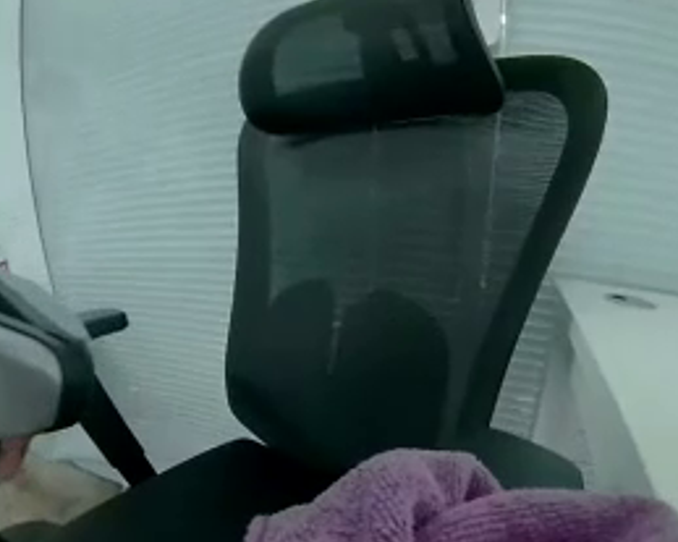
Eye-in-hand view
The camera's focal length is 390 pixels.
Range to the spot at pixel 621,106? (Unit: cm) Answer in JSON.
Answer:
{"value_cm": 48.9}
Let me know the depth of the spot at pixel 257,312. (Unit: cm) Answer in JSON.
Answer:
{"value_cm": 61.1}
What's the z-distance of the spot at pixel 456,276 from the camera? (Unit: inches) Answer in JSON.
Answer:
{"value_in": 17.2}
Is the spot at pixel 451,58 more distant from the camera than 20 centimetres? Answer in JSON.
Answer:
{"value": true}
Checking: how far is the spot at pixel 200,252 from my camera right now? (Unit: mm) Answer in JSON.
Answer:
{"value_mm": 822}
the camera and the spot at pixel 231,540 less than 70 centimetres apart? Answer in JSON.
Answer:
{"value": true}
